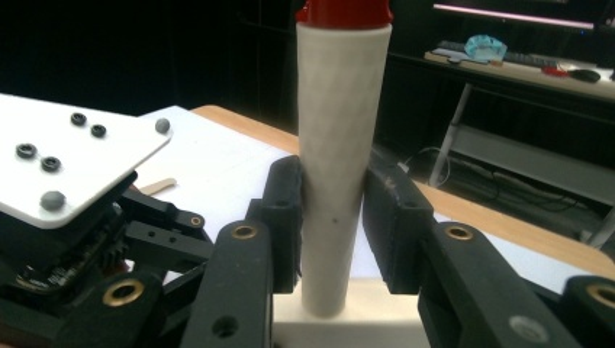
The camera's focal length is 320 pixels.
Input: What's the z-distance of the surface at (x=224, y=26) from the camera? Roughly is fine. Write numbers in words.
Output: One thousand four hundred fifty-two millimetres.
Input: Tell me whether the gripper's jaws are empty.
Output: No, the jaws are closed around something.
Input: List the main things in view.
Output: Black gripper, white cylinder with a red top, white plate with black rings and grey balls, table, shelf with a blue roll
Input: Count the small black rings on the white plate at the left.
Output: There are four small black rings on the plate.
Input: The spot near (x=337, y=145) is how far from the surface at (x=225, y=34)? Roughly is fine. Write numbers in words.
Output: One thousand five hundred seventy-four millimetres.
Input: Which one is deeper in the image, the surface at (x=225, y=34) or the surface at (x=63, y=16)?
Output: The surface at (x=225, y=34).
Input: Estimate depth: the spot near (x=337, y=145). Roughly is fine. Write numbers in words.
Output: Eighty-five millimetres.
